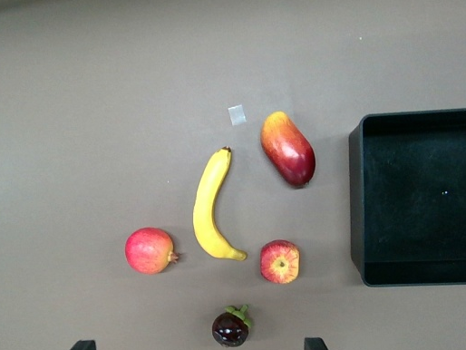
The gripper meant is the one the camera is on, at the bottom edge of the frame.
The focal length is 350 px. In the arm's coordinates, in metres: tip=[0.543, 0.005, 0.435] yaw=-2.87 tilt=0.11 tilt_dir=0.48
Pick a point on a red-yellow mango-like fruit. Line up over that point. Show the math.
Red-yellow mango-like fruit: at (287, 147)
Going straight down, the gripper lands at: (246, 222)
Error right in the picture: about 0.066 m
Error up in the picture: about 0.120 m
Picture right, in the arm's axes = (cos(yaw), sin(yaw)) = (cos(-2.87), sin(-2.87)) = (-0.963, -0.268)
Picture up, in the arm's axes = (-sin(yaw), cos(yaw)) = (0.268, -0.963)
Move = error right * picture right + error up * picture up = 0.066 * (-0.963, -0.268) + 0.120 * (0.268, -0.963) = (-0.031, -0.133) m
Target = tip + move = (0.543, 0.005) + (-0.031, -0.133) = (0.512, -0.128) m
Length of the move = sqrt((-0.031)^2 + (-0.133)^2) = 0.137 m
Lined up before the move (within 0.02 m)? 0.137 >= 0.02, so no
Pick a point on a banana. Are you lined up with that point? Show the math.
Banana: at (215, 244)
Going straight down, the gripper lands at: (246, 222)
Error right in the picture: about -0.050 m
Error up in the picture: about -0.032 m
Picture right, in the arm's axes = (cos(yaw), sin(yaw)) = (cos(-2.87), sin(-2.87)) = (-0.963, -0.268)
Picture up, in the arm's axes = (-sin(yaw), cos(yaw)) = (0.268, -0.963)
Move = error right * picture right + error up * picture up = -0.050 * (-0.963, -0.268) + (-0.032) * (0.268, -0.963) = (0.040, 0.044) m
Target = tip + move = (0.543, 0.005) + (0.040, 0.044) = (0.583, 0.049) m
Length of the move = sqrt(0.040^2 + 0.044^2) = 0.059 m
Lined up (within 0.02 m)? 0.059 >= 0.02, so no
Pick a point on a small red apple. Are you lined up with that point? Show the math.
Small red apple: at (279, 255)
Going straight down, the gripper lands at: (246, 222)
Error right in the picture: about 0.053 m
Error up in the picture: about -0.043 m
Picture right, in the arm's axes = (cos(yaw), sin(yaw)) = (cos(-2.87), sin(-2.87)) = (-0.963, -0.268)
Picture up, in the arm's axes = (-sin(yaw), cos(yaw)) = (0.268, -0.963)
Move = error right * picture right + error up * picture up = 0.053 * (-0.963, -0.268) + (-0.043) * (0.268, -0.963) = (-0.063, 0.027) m
Target = tip + move = (0.543, 0.005) + (-0.063, 0.027) = (0.480, 0.032) m
Length of the move = sqrt((-0.063)^2 + 0.027^2) = 0.069 m
Lined up (within 0.02 m)? 0.069 >= 0.02, so no
